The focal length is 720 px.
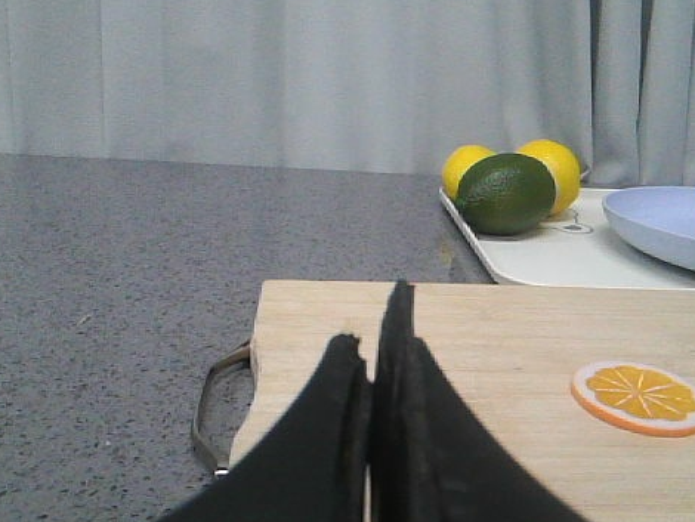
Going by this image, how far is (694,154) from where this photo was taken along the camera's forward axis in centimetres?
80.4

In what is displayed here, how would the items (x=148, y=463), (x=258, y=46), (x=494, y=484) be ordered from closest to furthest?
(x=494, y=484) < (x=148, y=463) < (x=258, y=46)

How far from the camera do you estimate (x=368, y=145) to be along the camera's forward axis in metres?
0.783

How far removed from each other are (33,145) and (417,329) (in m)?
0.549

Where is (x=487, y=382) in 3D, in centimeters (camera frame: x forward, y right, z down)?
(32.6, 6.3, 5.4)

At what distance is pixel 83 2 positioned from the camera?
2.335 ft

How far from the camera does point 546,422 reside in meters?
0.297

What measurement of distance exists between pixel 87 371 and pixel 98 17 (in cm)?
48.4

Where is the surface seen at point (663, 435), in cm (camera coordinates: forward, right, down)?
(29.0, 12.6, 7.0)

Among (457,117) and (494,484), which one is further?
(457,117)

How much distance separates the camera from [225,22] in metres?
0.727

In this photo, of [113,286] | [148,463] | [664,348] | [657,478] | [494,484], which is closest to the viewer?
[494,484]

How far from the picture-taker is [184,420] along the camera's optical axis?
1.033ft

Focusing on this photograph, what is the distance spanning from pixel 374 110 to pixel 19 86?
0.357m

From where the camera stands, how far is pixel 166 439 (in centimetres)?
30.1

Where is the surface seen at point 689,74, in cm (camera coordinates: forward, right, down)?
(77.3, 37.5, -20.4)

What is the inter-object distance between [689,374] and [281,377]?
192 mm

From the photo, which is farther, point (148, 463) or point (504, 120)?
point (504, 120)

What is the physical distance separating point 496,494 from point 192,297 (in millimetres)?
382

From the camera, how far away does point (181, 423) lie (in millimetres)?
312

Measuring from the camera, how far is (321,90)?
2.487 ft

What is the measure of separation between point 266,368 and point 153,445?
5.8 centimetres

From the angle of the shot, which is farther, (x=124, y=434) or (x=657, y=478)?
(x=124, y=434)
